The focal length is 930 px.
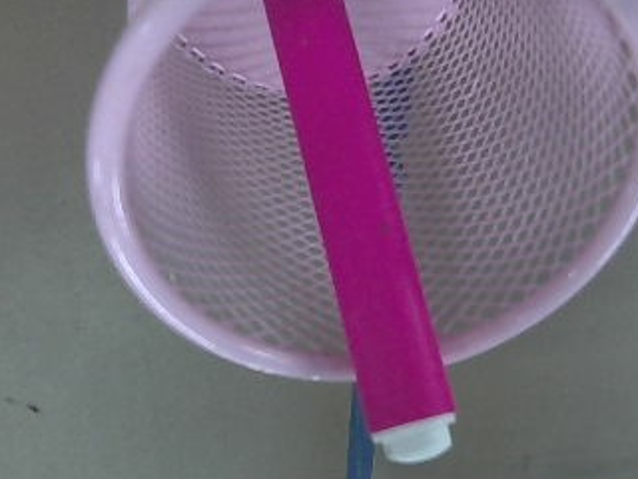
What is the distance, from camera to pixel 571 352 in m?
0.328

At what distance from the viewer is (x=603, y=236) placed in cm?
15.9

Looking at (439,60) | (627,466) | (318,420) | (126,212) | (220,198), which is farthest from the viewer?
(627,466)

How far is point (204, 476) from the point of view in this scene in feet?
1.116

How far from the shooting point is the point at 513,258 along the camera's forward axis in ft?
0.577

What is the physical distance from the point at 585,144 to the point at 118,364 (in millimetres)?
183

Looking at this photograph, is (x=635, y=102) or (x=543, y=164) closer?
(x=635, y=102)

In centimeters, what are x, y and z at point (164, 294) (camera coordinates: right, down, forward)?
(-2.5, 0.9, 15.3)

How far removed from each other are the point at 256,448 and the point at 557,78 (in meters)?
0.203

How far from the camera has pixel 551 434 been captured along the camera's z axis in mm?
357

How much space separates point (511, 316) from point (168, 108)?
8.0cm

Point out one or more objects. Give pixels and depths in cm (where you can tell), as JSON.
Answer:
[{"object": "round pink mesh cup", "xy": [537, 174]}, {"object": "long pink pen", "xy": [351, 224], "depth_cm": 15.2}]

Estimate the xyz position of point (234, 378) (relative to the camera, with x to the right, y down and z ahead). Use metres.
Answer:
(-0.028, 0.046, 0.310)

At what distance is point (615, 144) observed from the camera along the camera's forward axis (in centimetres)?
15.5

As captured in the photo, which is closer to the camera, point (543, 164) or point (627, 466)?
point (543, 164)

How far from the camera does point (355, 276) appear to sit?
0.151 meters

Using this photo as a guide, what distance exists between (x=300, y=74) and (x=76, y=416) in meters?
0.191

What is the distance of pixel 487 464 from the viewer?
1.191 ft
